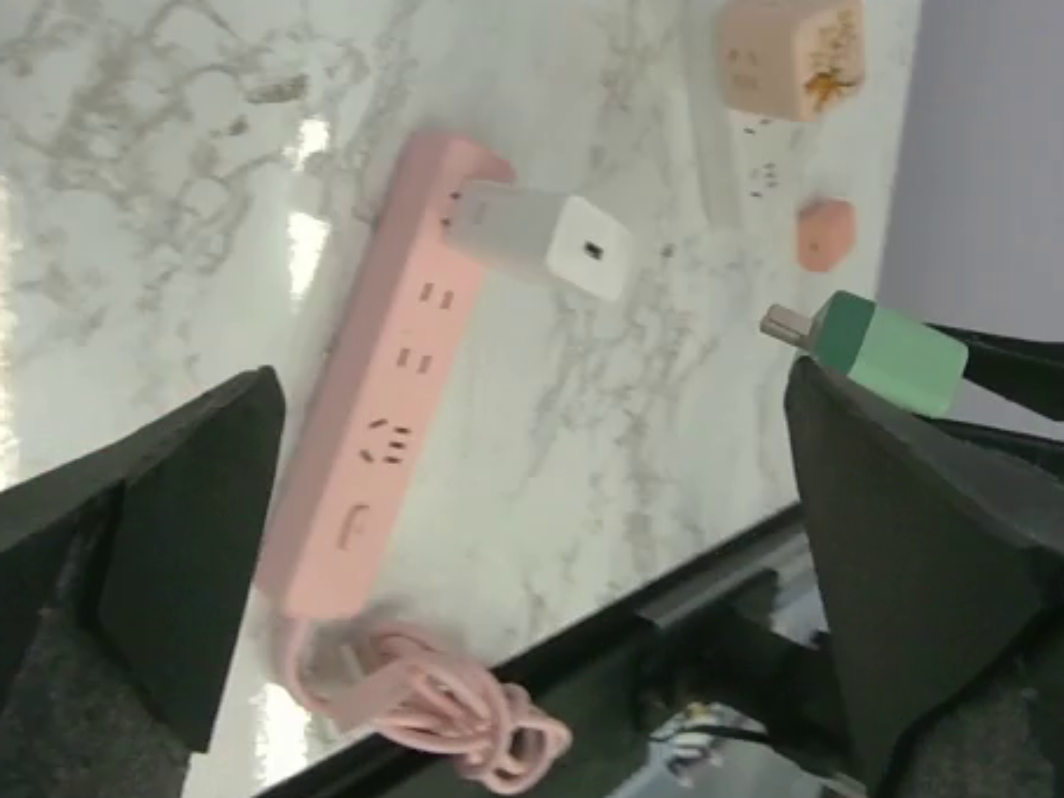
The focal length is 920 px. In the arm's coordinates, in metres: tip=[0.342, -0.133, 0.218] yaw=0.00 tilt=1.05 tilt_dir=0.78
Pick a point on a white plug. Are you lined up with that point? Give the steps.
White plug: at (536, 235)
Going straight down, the gripper lands at: (8, 241)
Offset right in the image ≈ 0.157 m
Offset up in the image ≈ -0.012 m
Image right, in the arm's axes = (cos(yaw), sin(yaw)) = (cos(0.00), sin(0.00)) = (1.000, 0.000)
Image up, in the arm's axes = (-sin(yaw), cos(yaw)) = (0.000, 1.000)
Move = offset right × image right + offset up × image up = 0.157 × (1.000, 0.000) + (-0.012) × (0.000, 1.000) = (0.157, -0.012) m
Target = tip + move = (0.342, -0.133) + (0.157, -0.012) = (0.499, -0.145) m
Distance to move = √(0.157² + (-0.012)²) = 0.157 m
Lined up (within 0.02 m)? 0.157 ≥ 0.02, so no
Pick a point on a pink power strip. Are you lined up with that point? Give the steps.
Pink power strip: at (349, 471)
Going straight down, the gripper lands at: (8, 241)
Offset right in the image ≈ 0.103 m
Offset up in the image ≈ -0.104 m
Image right, in the arm's axes = (cos(yaw), sin(yaw)) = (cos(0.00), sin(0.00)) = (1.000, 0.000)
Image up, in the arm's axes = (-sin(yaw), cos(yaw)) = (0.000, 1.000)
Move = offset right × image right + offset up × image up = 0.103 × (1.000, 0.000) + (-0.104) × (0.000, 1.000) = (0.103, -0.104) m
Target = tip + move = (0.342, -0.133) + (0.103, -0.104) = (0.445, -0.237) m
Distance to move = √(0.103² + (-0.104)²) = 0.146 m
Lined up (within 0.02 m)? 0.146 ≥ 0.02, so no
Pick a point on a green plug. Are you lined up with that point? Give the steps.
Green plug: at (894, 354)
Going straight down, the gripper lands at: (8, 241)
Offset right in the image ≈ 0.164 m
Offset up in the image ≈ -0.034 m
Image right, in the arm's axes = (cos(yaw), sin(yaw)) = (cos(0.00), sin(0.00)) = (1.000, 0.000)
Image up, in the arm's axes = (-sin(yaw), cos(yaw)) = (0.000, 1.000)
Move = offset right × image right + offset up × image up = 0.164 × (1.000, 0.000) + (-0.034) × (0.000, 1.000) = (0.164, -0.034) m
Target = tip + move = (0.342, -0.133) + (0.164, -0.034) = (0.506, -0.167) m
Distance to move = √(0.164² + (-0.034)²) = 0.167 m
Lined up (within 0.02 m)? 0.167 ≥ 0.02, so no
